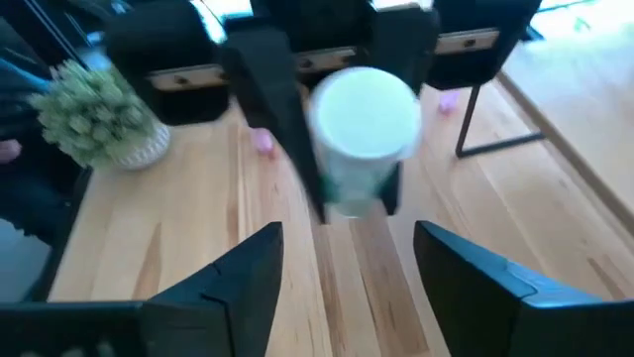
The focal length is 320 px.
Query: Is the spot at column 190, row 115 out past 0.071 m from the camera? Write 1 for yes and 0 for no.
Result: 1
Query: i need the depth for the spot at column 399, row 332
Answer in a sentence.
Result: The depth is 0.300 m.
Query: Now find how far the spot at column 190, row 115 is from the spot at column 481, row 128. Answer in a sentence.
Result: It comes to 0.395 m.
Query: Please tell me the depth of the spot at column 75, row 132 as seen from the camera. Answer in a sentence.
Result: The camera is 0.380 m from the spot at column 75, row 132.
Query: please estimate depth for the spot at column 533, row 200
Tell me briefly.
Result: Looks like 0.362 m.
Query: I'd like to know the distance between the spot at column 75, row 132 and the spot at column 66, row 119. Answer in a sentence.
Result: The distance is about 0.017 m.
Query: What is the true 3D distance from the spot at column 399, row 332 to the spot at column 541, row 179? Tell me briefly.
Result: 0.246 m
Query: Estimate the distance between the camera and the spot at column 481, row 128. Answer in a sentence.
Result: It's about 0.436 m away.
